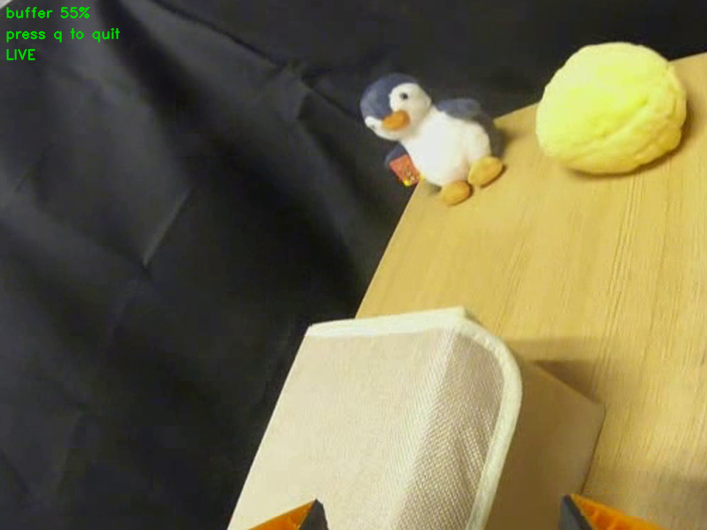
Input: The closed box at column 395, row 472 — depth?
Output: That's 20.4 centimeters.
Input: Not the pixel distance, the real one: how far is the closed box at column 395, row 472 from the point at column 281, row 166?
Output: Roughly 95.8 centimeters.
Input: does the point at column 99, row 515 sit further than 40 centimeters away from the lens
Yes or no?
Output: yes
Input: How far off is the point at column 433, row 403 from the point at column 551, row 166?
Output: About 42.8 centimeters apart.
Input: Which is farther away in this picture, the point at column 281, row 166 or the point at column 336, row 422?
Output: The point at column 281, row 166 sits farther back.
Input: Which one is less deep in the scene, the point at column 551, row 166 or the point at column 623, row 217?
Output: The point at column 623, row 217 is closest.
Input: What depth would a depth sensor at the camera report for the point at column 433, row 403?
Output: 21.4 centimeters.
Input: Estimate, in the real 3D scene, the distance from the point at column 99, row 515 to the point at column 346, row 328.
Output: I get 90.1 centimeters.
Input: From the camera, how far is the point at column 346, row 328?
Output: 33.0 centimeters.
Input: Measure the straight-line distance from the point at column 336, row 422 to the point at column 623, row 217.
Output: Around 34.0 centimeters.
